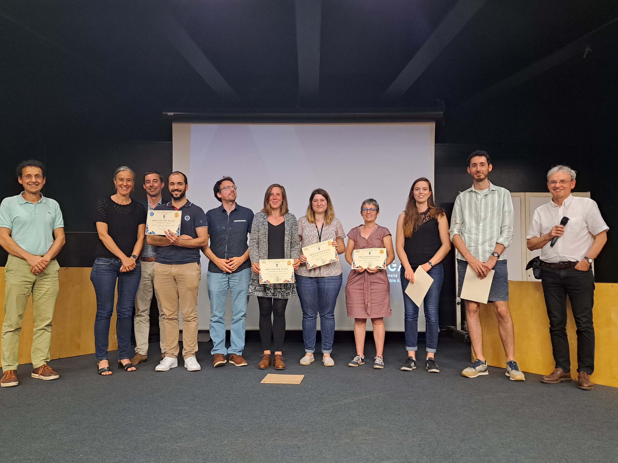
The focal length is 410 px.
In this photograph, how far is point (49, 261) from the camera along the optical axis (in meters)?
3.23

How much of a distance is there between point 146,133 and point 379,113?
295 centimetres

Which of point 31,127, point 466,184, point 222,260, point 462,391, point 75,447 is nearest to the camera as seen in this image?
point 75,447

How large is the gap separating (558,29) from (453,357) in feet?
10.8

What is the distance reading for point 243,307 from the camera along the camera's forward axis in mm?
3609

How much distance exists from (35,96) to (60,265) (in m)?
1.80

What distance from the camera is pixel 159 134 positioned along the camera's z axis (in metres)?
5.31

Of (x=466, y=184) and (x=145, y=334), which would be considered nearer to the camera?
(x=145, y=334)

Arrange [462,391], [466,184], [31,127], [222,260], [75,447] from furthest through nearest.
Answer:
[466,184] → [31,127] → [222,260] → [462,391] → [75,447]

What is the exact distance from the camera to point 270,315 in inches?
141

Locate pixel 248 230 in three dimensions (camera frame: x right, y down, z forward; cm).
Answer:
(-54, -1, 366)

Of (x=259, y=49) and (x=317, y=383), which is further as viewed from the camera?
(x=259, y=49)

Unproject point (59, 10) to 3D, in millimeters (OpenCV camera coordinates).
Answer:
(-2254, -1996, 3711)

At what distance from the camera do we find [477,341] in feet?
10.9

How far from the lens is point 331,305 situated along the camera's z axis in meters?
3.65

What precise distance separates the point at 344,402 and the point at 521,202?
4.17 metres

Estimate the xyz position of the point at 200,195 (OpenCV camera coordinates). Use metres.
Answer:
(-1.33, -0.44, 5.07)

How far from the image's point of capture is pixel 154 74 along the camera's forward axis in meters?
4.91

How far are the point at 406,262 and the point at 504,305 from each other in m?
0.81

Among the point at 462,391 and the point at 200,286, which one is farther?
the point at 200,286

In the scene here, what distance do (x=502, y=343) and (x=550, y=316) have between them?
0.44 metres

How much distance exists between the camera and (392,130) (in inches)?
202

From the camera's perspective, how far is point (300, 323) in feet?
16.3
